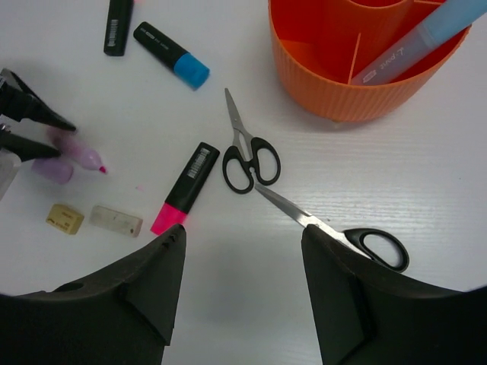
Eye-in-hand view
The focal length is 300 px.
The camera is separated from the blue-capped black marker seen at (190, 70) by 12.5 inches.
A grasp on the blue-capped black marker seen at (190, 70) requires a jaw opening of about 1.0 inches.
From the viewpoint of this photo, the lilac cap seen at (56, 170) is 12.7 inches away.
